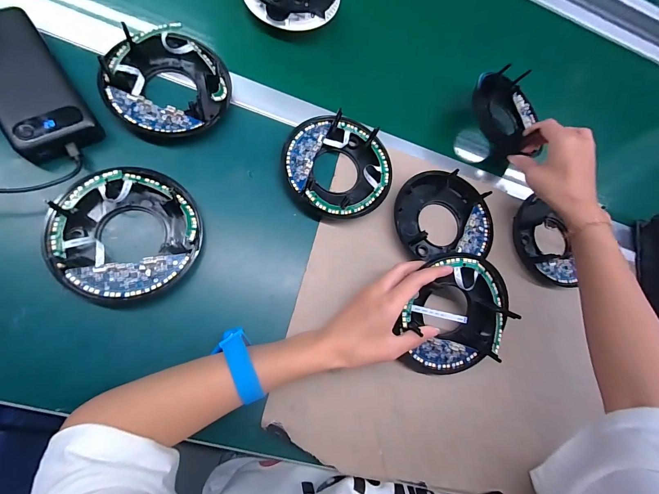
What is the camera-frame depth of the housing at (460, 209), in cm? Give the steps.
Edges: (393, 214), (491, 214)
Actual size across the line of sight ~ 12.1 cm
Size in pixels = 491 - 393 = 98 px
Focal length ~ 310 px
Distance = focal length * actual size / size in pixels = 310 * 12.1 / 98 = 38.3 cm
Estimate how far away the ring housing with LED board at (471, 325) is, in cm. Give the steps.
Edges: (398, 319), (521, 318)
Actual size across the line of sight ~ 13.0 cm
Size in pixels = sqrt((521 - 398)**2 + (319 - 318)**2) = 123 px
Distance = focal length * actual size / size in pixels = 310 * 13.0 / 123 = 32.8 cm
